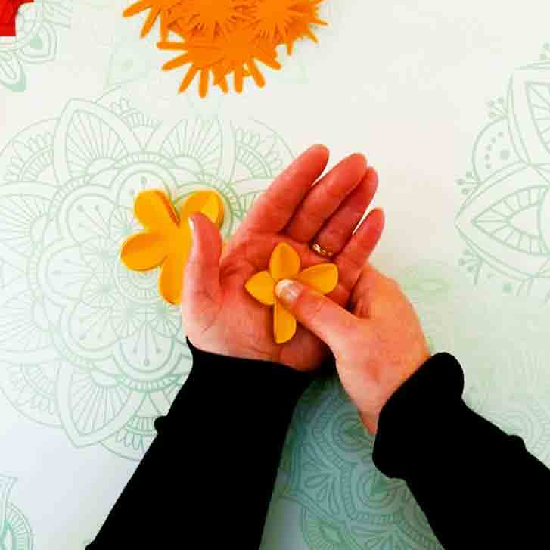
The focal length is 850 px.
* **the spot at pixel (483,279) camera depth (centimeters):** 71.3
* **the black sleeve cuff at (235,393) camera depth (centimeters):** 66.7
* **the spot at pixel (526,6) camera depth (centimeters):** 71.4
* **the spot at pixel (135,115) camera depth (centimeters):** 72.2
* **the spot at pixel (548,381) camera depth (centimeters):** 71.0
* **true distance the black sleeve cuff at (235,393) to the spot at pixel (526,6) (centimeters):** 39.8
